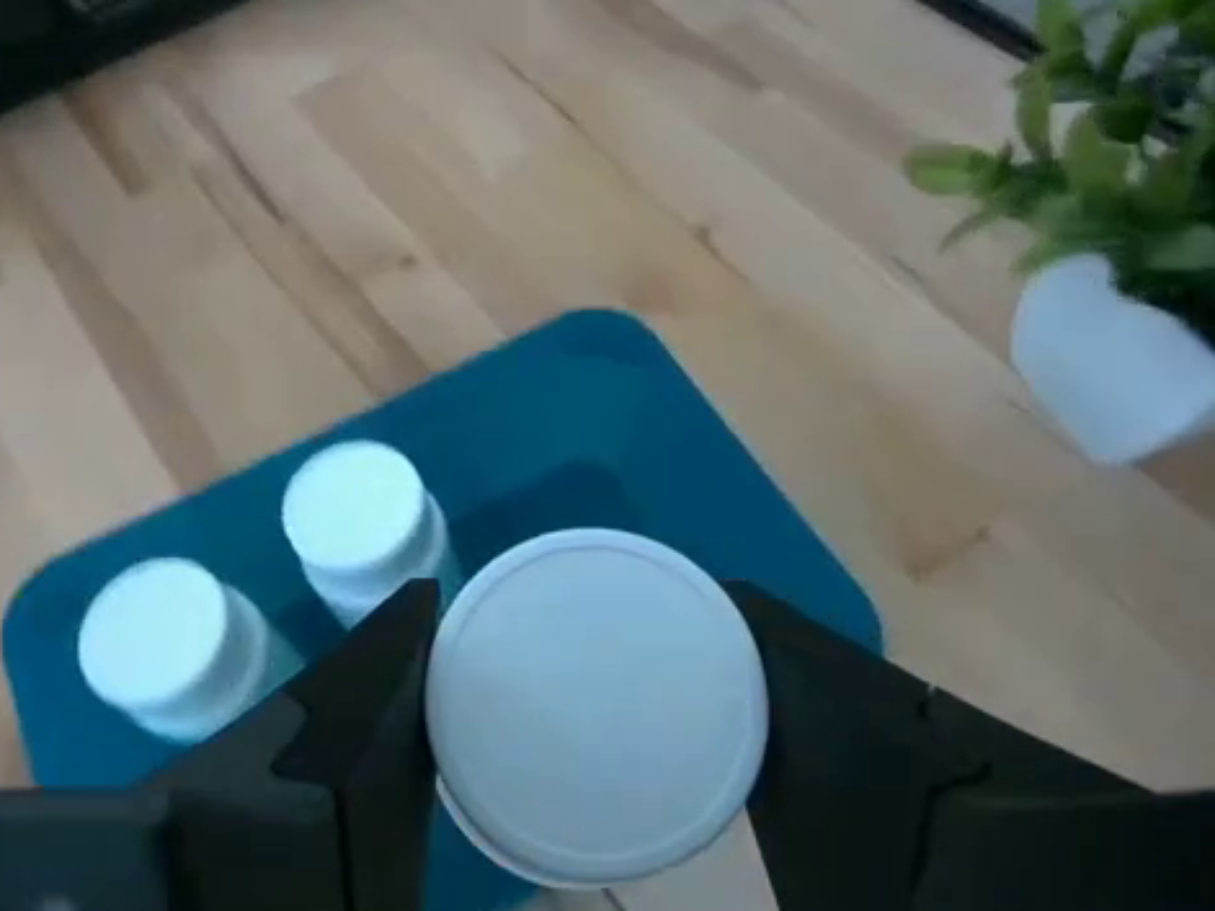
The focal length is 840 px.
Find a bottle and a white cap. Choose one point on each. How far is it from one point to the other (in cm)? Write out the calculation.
Bottle: at (362, 520), depth ≈ 20.5 cm
White cap: at (597, 687), depth ≈ 8.3 cm
Difference in the image plane ≈ 4.5 cm
Depth difference = 20.5 - 8.3 = 12.2 cm
Total distance = sqrt(difference in the image plane^2 + depth difference^2) = sqrt(4.5^2 + 12.2^2) = 13.0 cm
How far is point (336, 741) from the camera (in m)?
0.07
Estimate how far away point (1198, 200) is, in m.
0.20
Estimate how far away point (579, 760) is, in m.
0.08
